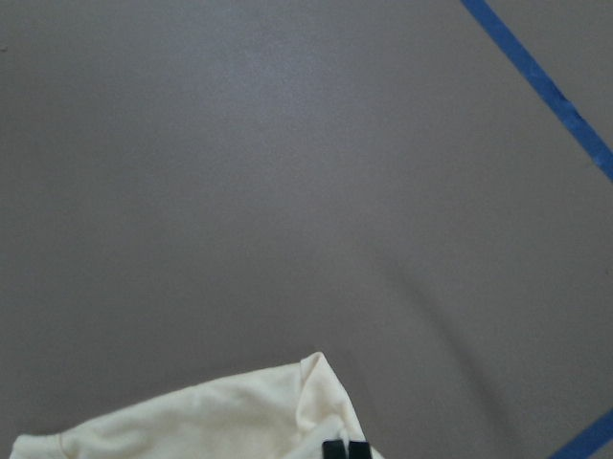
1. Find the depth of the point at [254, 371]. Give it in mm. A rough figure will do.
203
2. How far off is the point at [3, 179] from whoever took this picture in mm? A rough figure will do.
225
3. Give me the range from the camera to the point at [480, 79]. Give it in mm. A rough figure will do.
222
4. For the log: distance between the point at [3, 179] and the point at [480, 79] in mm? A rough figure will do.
247
